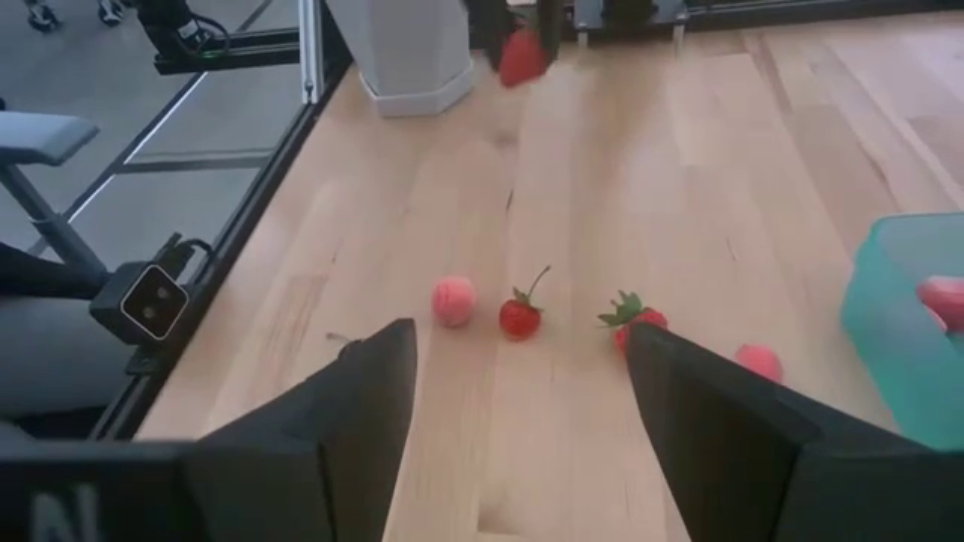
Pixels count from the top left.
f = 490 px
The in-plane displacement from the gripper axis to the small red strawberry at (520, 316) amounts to 15 mm right and 86 mm down.
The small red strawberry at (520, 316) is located 213 mm from the end effector's fingertips.
